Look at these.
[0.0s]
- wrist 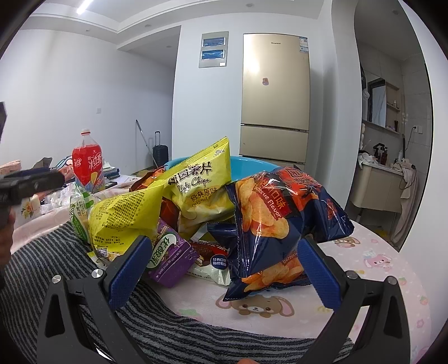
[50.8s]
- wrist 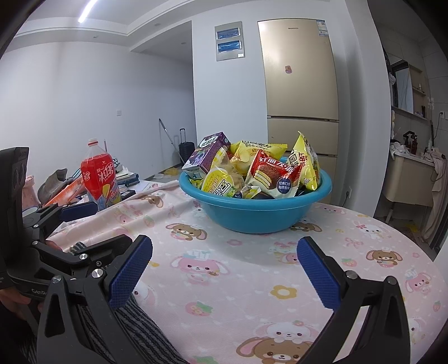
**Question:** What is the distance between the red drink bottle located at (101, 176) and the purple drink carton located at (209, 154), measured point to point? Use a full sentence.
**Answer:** Taking depth into account, the red drink bottle located at (101, 176) and the purple drink carton located at (209, 154) are 28.6 centimetres apart.

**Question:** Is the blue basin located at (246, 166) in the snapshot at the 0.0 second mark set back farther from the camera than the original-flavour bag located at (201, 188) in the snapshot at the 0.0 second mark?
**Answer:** Yep.

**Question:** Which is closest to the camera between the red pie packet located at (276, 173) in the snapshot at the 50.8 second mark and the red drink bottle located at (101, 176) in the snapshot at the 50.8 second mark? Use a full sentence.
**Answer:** Checking the red pie packet located at (276, 173) in the snapshot at the 50.8 second mark against the red drink bottle located at (101, 176) in the snapshot at the 50.8 second mark, the one with less depth is the red pie packet.

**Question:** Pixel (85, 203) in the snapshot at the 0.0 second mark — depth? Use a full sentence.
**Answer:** The camera sees pixel (85, 203) in the snapshot at the 0.0 second mark at a depth of 18.9 centimetres.

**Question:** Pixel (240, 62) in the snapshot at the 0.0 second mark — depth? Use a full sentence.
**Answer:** The estimated depth of pixel (240, 62) in the snapshot at the 0.0 second mark from the camera is 151.6 centimetres.

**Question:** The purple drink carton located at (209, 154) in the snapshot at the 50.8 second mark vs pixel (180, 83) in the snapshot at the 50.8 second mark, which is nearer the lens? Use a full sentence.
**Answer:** From the camera's viewpoint, the closer of the purple drink carton located at (209, 154) in the snapshot at the 50.8 second mark and pixel (180, 83) in the snapshot at the 50.8 second mark is the purple drink carton located at (209, 154) in the snapshot at the 50.8 second mark.

